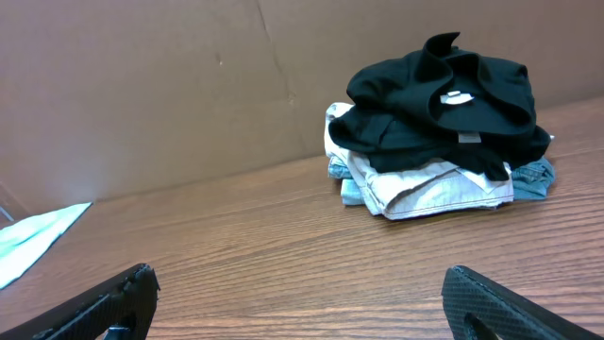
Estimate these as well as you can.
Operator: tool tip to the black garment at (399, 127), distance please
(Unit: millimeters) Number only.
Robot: 308
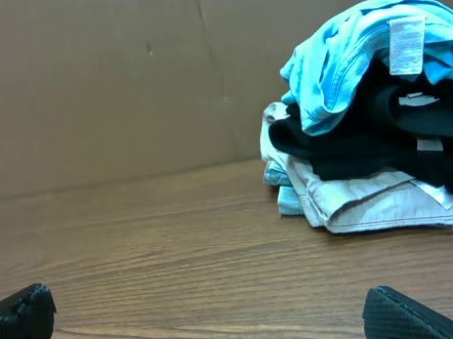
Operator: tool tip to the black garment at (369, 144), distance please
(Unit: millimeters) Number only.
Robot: 301
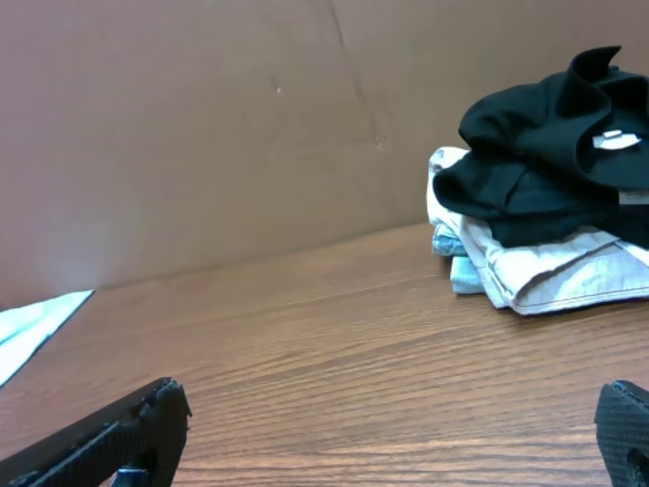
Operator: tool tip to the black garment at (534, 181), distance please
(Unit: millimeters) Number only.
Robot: 308
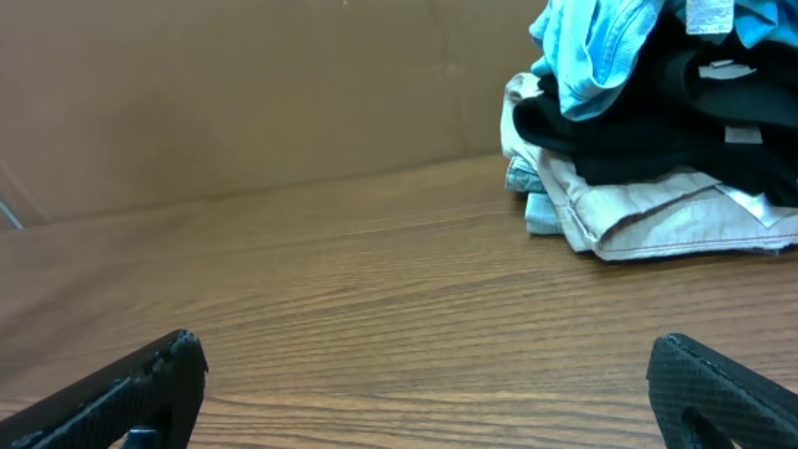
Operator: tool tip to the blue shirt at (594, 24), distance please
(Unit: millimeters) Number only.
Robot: 305
